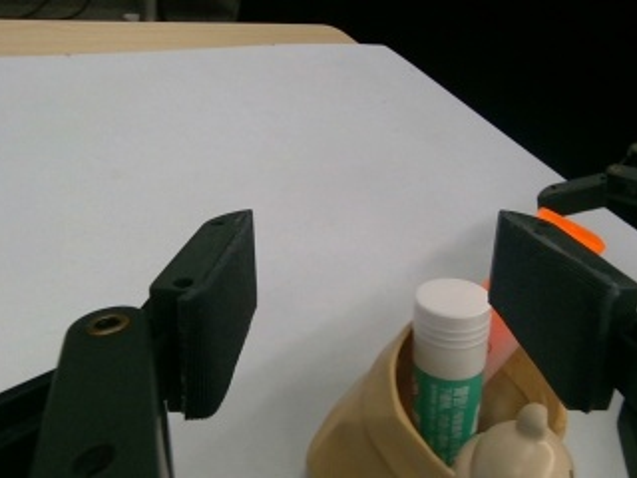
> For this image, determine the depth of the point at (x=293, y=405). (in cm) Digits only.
20.7
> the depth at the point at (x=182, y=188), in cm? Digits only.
28.4
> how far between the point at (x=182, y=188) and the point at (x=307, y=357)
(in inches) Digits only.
5.4
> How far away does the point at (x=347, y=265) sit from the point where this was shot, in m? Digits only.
0.280
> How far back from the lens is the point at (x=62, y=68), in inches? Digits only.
13.1
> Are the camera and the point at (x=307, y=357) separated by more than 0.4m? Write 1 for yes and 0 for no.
0
